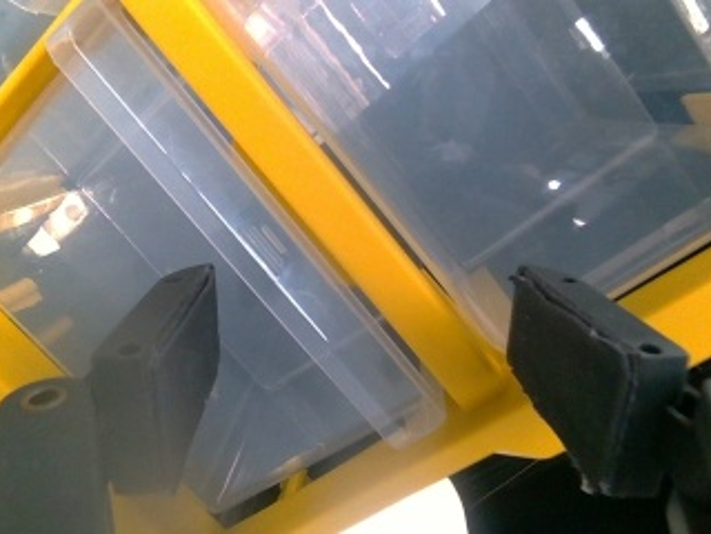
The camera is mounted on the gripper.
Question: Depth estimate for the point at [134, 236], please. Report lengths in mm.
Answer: The camera is 116 mm from the point at [134, 236].

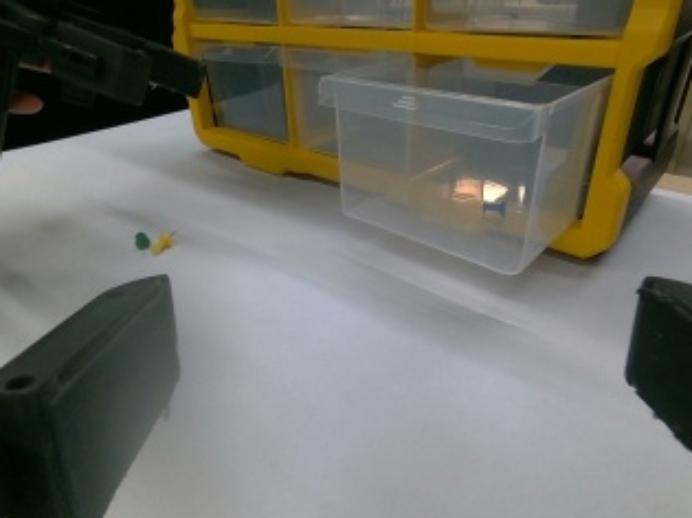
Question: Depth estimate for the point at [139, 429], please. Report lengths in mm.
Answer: The camera is 79 mm from the point at [139, 429].

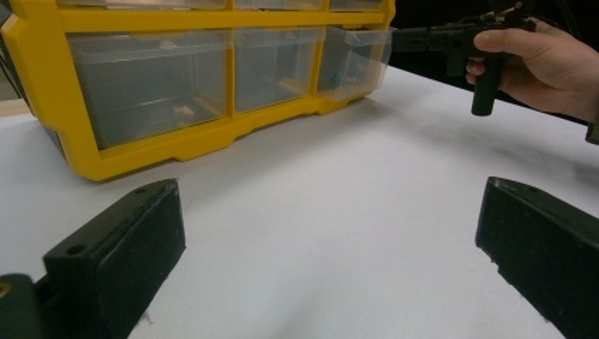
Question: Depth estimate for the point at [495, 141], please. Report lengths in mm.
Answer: The camera is 402 mm from the point at [495, 141].

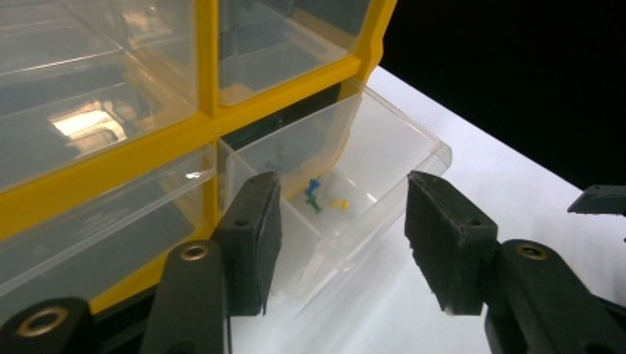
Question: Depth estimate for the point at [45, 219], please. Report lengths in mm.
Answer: The camera is 113 mm from the point at [45, 219].

